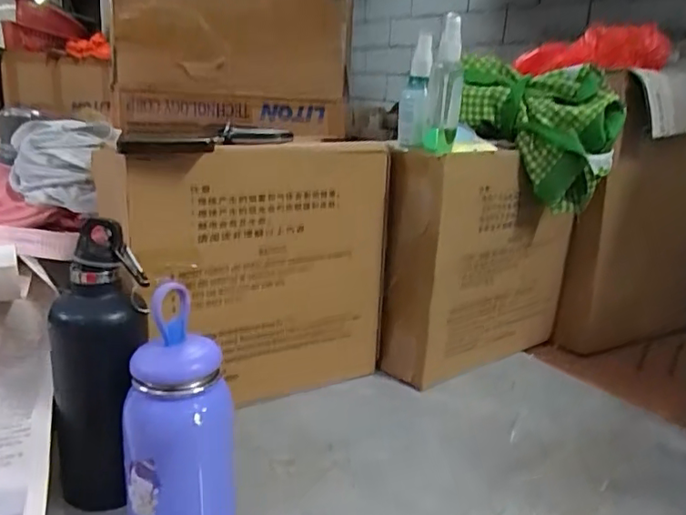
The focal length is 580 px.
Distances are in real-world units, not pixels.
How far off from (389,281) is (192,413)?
1.103ft

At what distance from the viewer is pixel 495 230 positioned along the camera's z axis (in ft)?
2.252

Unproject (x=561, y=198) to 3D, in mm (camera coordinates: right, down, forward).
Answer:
(260, -70, 685)

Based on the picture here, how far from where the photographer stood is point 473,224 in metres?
0.658

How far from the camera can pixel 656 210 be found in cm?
83.0

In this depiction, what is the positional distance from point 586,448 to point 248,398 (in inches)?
13.87

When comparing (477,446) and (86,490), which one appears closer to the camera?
(86,490)

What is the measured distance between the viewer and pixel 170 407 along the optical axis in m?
0.381

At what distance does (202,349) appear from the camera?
39.5cm

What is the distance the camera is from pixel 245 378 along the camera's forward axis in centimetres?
61.7

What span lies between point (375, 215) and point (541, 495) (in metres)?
0.322

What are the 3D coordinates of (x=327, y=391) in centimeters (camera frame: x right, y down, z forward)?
(-1.7, 15.6, 67.2)

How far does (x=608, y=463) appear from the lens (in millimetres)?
553

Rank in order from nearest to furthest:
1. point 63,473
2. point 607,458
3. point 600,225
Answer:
point 63,473 → point 607,458 → point 600,225

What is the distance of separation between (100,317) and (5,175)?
33.7 centimetres

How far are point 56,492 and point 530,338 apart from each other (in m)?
0.607

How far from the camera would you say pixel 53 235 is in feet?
1.787

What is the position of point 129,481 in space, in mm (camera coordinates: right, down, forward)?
(-150, 158, 405)

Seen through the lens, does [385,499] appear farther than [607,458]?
No

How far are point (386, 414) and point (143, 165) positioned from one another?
1.170 ft

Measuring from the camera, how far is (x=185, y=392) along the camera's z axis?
379mm

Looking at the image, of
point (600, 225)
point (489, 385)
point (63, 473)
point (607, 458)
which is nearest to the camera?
point (63, 473)

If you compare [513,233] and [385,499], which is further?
[513,233]
